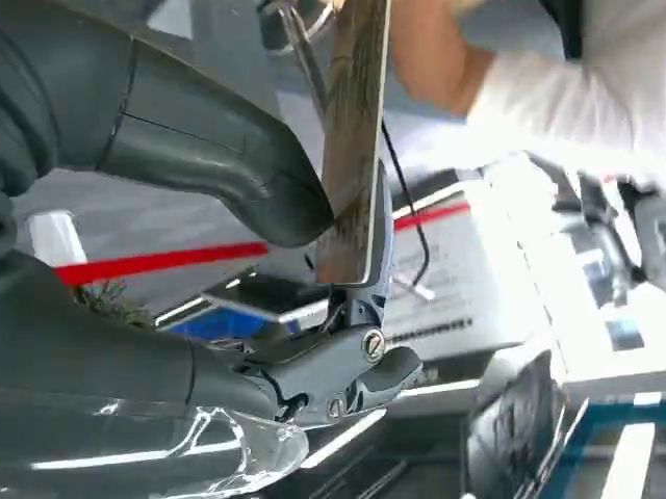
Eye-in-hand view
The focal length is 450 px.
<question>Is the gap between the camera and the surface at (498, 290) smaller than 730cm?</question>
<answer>Yes.</answer>
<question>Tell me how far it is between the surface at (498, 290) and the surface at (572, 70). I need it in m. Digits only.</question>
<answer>4.997</answer>
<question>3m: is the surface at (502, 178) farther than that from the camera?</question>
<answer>Yes.</answer>
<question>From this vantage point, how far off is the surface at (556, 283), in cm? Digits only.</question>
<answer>595.9</answer>
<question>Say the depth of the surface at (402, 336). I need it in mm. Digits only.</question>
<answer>6224</answer>
